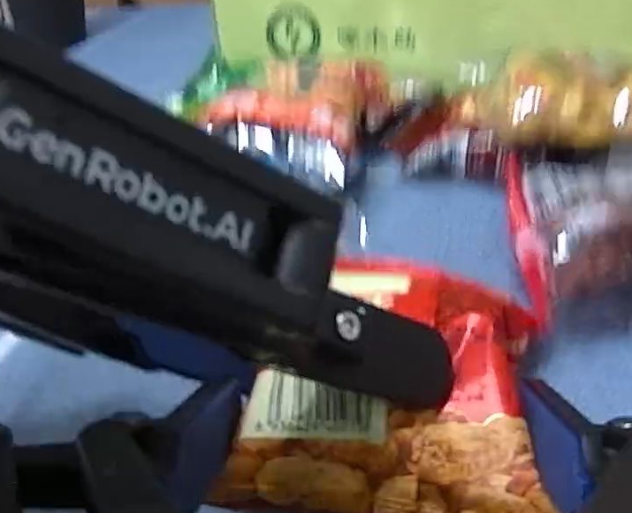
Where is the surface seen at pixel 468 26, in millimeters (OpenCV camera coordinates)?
(82, -126, 339)

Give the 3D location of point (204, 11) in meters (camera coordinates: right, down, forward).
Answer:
(-0.112, -0.235, 0.603)

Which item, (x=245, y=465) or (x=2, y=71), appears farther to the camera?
(x=245, y=465)

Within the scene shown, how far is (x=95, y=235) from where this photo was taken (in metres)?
0.068

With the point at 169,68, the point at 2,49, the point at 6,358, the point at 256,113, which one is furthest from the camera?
the point at 169,68

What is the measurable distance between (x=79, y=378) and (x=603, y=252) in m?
0.180

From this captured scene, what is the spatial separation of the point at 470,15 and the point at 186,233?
30.7cm

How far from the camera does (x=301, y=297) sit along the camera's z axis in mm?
82

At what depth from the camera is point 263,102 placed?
0.927ft

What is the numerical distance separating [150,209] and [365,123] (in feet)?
0.778

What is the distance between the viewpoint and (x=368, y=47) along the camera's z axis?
366 millimetres

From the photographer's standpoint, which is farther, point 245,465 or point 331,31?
point 331,31

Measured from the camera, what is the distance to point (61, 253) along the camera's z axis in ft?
0.249

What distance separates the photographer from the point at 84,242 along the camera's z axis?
0.229 feet

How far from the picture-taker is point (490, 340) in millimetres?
160

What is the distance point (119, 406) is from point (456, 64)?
10.24 inches

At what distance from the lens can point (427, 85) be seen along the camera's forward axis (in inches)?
14.45

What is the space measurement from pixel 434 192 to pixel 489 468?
6.72 inches

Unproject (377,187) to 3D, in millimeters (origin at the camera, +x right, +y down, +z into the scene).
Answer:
(28, -31, 298)

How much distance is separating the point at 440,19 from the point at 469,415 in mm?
261

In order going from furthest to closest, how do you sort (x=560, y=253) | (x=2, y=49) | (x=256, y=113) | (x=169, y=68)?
(x=169, y=68)
(x=256, y=113)
(x=560, y=253)
(x=2, y=49)

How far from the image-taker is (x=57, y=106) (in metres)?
0.066
